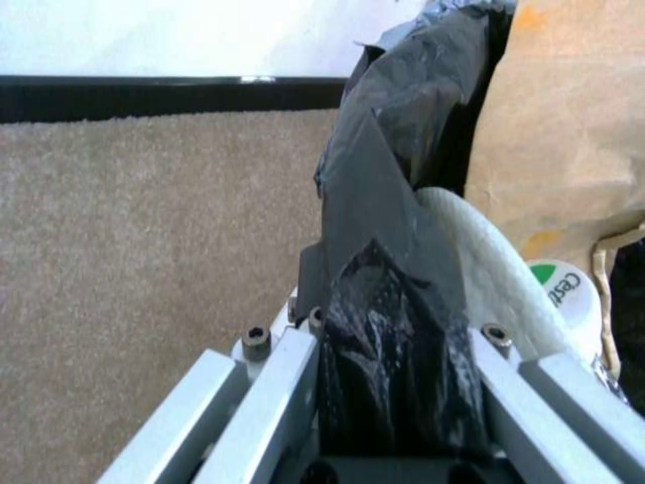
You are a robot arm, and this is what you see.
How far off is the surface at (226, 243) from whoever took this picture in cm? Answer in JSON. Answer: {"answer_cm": 45.3}
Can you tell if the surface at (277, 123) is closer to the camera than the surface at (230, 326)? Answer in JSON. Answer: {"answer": false}
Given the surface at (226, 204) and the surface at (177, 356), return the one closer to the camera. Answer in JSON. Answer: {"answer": "surface at (177, 356)"}
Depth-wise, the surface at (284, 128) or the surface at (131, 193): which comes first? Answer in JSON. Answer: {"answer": "surface at (131, 193)"}
